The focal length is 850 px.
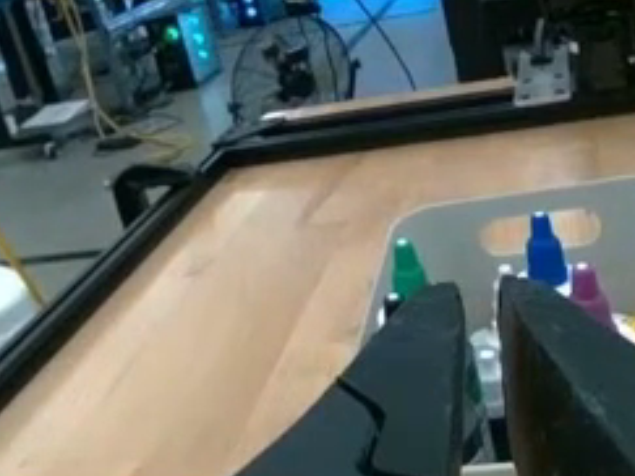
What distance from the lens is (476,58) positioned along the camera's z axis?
1121 mm

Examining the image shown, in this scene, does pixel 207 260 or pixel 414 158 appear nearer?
pixel 207 260

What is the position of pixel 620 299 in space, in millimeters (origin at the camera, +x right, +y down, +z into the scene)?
(150, 30, 411)

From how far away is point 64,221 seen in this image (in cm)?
311.6

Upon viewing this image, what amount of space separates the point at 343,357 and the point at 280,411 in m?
0.052

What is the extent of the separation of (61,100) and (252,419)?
3.965 metres

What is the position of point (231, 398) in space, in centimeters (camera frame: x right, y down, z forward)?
(-4.4, 8.4, 46.5)

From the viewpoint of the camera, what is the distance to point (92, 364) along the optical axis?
53.7 cm

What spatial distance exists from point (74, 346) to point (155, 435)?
13.7 cm

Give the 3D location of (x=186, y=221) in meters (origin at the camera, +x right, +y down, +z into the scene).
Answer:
(-0.107, -0.015, 0.719)

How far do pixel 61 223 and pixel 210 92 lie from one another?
49.88 inches

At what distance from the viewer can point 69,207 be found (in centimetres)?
325.3

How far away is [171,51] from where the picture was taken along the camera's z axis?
13.495ft

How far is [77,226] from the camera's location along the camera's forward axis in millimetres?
3030

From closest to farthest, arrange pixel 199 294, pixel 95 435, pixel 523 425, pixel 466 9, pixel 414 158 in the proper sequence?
pixel 523 425 → pixel 95 435 → pixel 199 294 → pixel 414 158 → pixel 466 9

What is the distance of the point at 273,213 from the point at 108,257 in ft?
0.434

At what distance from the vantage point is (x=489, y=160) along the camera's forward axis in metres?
0.682

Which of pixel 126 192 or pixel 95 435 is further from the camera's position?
pixel 126 192

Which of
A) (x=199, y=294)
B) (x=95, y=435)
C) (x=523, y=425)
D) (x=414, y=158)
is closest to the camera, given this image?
(x=523, y=425)

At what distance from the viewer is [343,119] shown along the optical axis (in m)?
0.831

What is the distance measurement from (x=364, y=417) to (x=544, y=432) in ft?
0.082

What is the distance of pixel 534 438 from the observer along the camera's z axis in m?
0.090

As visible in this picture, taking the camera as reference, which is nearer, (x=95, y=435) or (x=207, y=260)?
(x=95, y=435)
